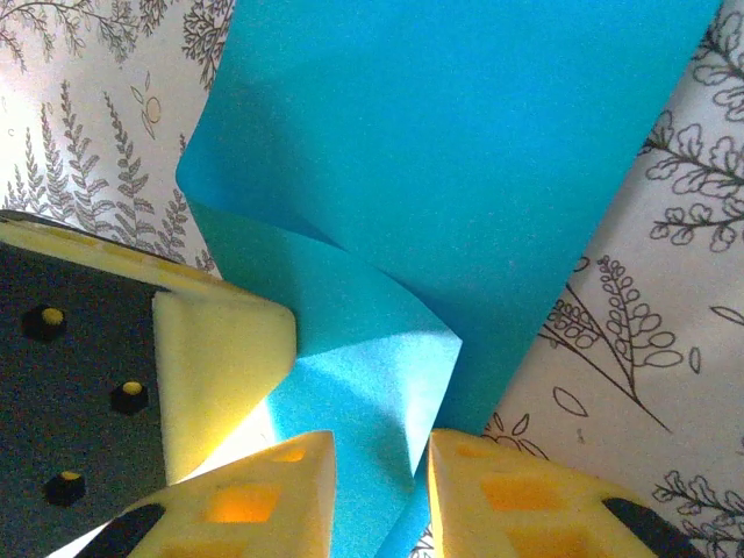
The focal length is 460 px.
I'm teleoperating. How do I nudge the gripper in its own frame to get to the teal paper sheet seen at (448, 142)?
0.5 in right; 2.3 in up; 0.6 in forward
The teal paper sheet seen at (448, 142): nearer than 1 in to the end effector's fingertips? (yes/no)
No
